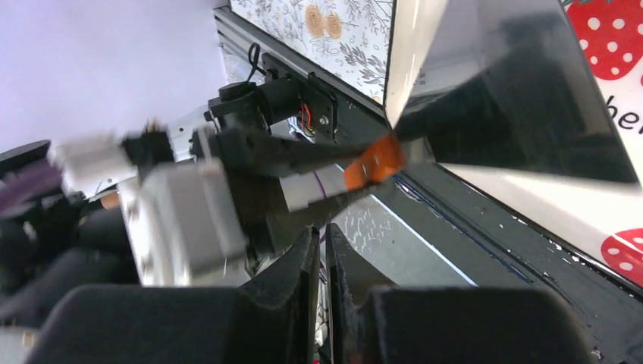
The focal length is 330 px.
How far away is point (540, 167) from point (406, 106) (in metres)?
0.14

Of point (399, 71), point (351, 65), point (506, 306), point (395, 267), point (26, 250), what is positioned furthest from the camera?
point (395, 267)

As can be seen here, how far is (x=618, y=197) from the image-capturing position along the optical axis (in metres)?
0.23

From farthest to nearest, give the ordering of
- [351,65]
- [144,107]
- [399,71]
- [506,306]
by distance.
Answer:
[144,107], [351,65], [399,71], [506,306]

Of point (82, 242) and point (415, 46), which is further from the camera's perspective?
point (415, 46)

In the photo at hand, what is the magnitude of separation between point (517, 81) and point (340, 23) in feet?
0.71

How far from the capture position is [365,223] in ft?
1.78

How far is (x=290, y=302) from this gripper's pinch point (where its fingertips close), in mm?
85

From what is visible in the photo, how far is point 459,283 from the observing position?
41.2 centimetres

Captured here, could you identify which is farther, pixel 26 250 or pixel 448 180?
pixel 448 180

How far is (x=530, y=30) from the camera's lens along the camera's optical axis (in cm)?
22.4

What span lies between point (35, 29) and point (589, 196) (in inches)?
29.73

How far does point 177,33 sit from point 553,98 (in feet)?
2.19

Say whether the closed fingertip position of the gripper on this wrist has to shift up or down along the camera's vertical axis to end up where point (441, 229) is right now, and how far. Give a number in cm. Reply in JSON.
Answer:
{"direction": "down", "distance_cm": 3.4}

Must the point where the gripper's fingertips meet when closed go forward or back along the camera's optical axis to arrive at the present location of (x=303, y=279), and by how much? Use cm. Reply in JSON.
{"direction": "back", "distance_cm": 6.0}

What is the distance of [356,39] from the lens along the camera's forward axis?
372 mm

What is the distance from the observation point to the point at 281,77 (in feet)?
1.68

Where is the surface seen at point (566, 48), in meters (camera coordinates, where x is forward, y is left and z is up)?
(0.212, -0.158, 0.090)

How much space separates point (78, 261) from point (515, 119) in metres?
0.31

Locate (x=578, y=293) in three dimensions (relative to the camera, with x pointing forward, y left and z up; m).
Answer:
(0.284, -0.223, -0.094)

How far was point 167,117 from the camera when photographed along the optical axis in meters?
0.74

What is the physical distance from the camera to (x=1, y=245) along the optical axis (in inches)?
7.23

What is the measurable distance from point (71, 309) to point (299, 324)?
0.06 metres

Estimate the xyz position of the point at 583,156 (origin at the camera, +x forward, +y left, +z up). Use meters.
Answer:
(0.232, -0.186, 0.021)

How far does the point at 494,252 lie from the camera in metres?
0.34

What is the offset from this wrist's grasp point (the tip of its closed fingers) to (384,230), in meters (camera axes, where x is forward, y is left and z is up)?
(0.351, -0.093, -0.049)

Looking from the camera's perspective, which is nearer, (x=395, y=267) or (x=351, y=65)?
(x=351, y=65)
